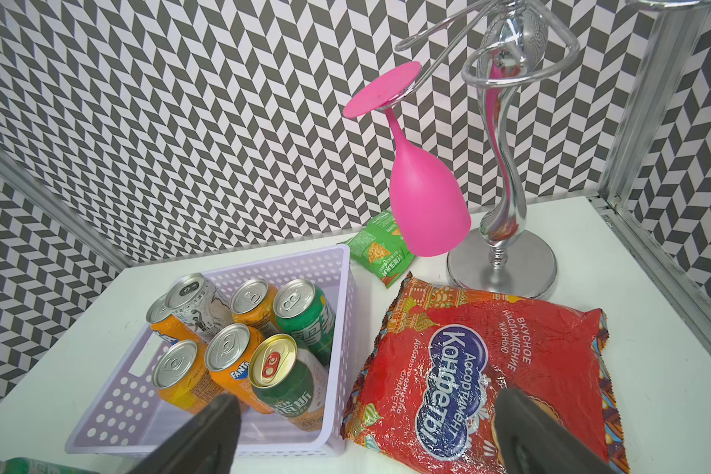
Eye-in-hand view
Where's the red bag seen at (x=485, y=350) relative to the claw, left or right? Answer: Right.
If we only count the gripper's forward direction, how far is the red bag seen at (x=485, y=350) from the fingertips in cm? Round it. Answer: 15 cm.
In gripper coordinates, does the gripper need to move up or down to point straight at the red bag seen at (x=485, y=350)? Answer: Down.
